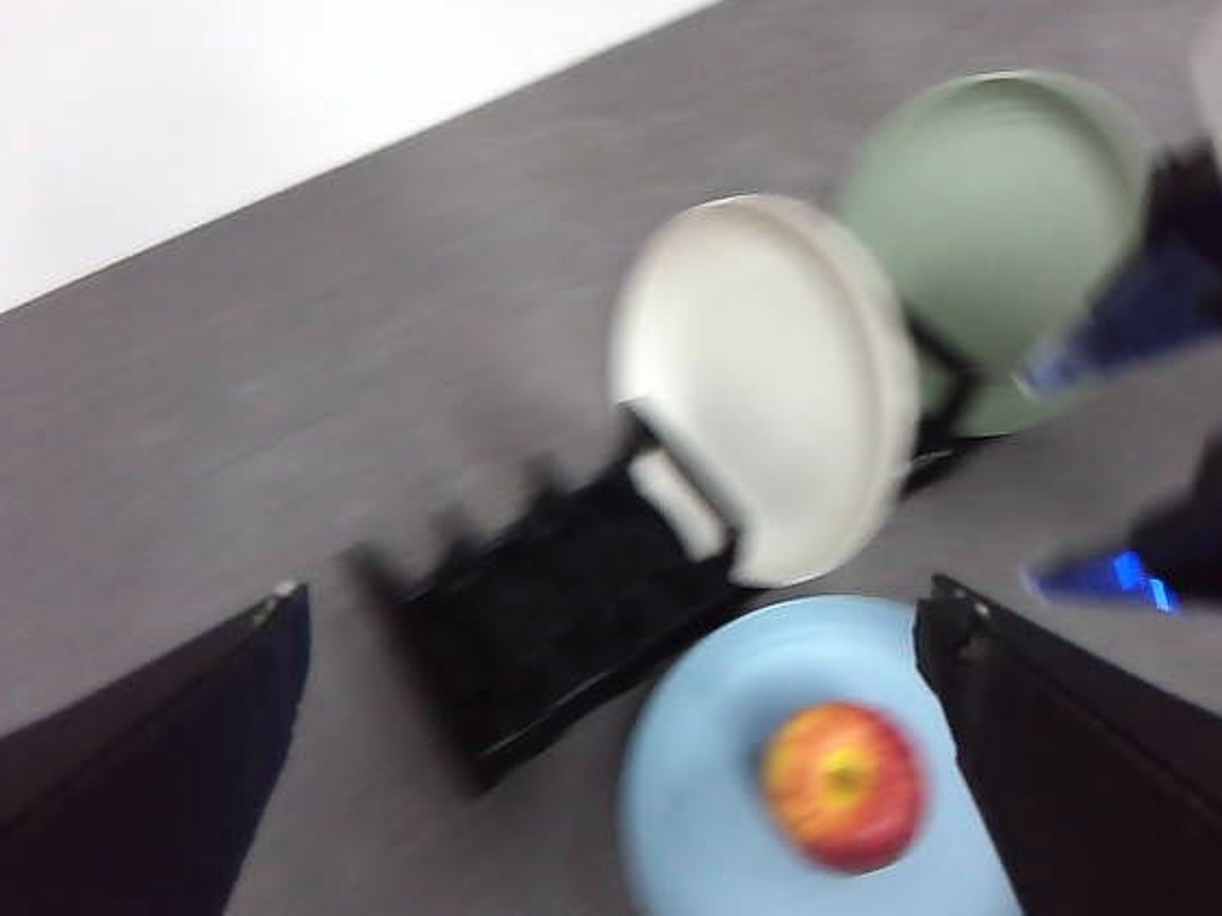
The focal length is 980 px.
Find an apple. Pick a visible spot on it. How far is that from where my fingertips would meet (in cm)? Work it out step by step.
Where the fingertips would meet: pixel (616, 612), depth ≈ 13.3 cm
Apple: pixel (845, 786), depth ≈ 43.0 cm
Ahead = object depth - fingertip depth = 43.0 - 13.3 = 29.7 cm
Right of the fingertips ≈ 9.9 cm
Down from the fingertips ≈ 13.5 cm
Straight-line distance = √(ahead² + right² + down²) = √(29.7² + 9.9² + 13.5²) = 34.1 cm
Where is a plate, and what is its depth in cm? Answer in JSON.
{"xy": [699, 817], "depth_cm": 48.6}
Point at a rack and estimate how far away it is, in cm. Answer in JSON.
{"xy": [558, 619], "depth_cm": 54.0}
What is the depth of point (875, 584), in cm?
55.0
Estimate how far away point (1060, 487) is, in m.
0.573
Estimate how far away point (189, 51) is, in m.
0.725
